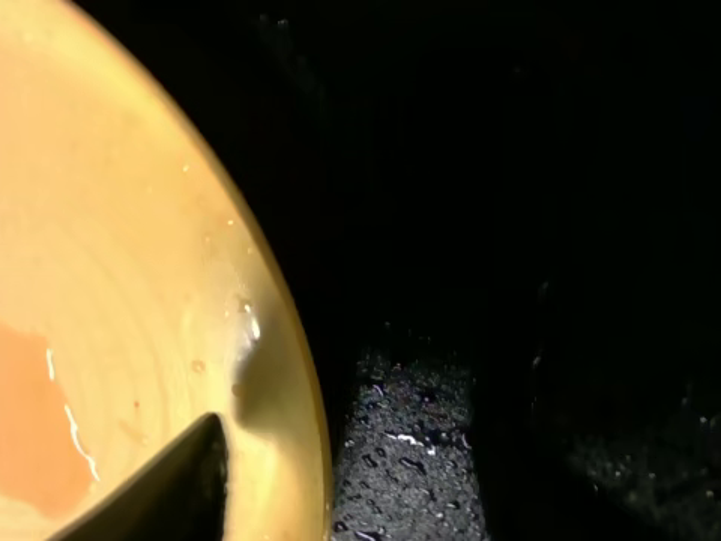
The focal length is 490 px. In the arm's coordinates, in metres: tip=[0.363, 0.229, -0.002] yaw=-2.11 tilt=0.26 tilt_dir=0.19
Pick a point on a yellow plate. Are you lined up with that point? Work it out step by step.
Yellow plate: at (14, 226)
Spot straight below the gripper: (342, 434)
Gap right in the picture ≈ -0.071 m
Gap up in the picture ≈ 0.040 m
Picture right, in the arm's axes = (cos(yaw), sin(yaw)) = (cos(-2.11), sin(-2.11)) = (-0.513, -0.858)
Picture up, in the arm's axes = (-sin(yaw), cos(yaw)) = (0.858, -0.513)
Move = gap right · picture right + gap up · picture up = -0.071 · (-0.513, -0.858) + 0.040 · (0.858, -0.513) = (0.071, 0.040) m
New position = tip + move = (0.363, 0.229) + (0.071, 0.040) = (0.434, 0.269) m
Length of the move = √(0.071² + 0.040²) = 0.081 m
Lined up (within 0.02 m)? 0.081 ≥ 0.02, so no
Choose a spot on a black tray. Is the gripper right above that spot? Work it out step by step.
Black tray: at (585, 226)
Spot straight below the gripper: (342, 434)
Gap right in the picture ≈ 0.041 m
Gap up in the picture ≈ 0.044 m
Picture right, in the arm's axes = (cos(yaw), sin(yaw)) = (cos(-2.11), sin(-2.11)) = (-0.513, -0.858)
Picture up, in the arm's axes = (-sin(yaw), cos(yaw)) = (0.858, -0.513)
Move = gap right · picture right + gap up · picture up = 0.041 · (-0.513, -0.858) + 0.044 · (0.858, -0.513) = (0.017, -0.058) m
New position = tip + move = (0.363, 0.229) + (0.017, -0.058) = (0.380, 0.171) m
Length of the move = √(0.017² + (-0.058)²) = 0.060 m
Lined up (within 0.02 m)? 0.060 ≥ 0.02, so no
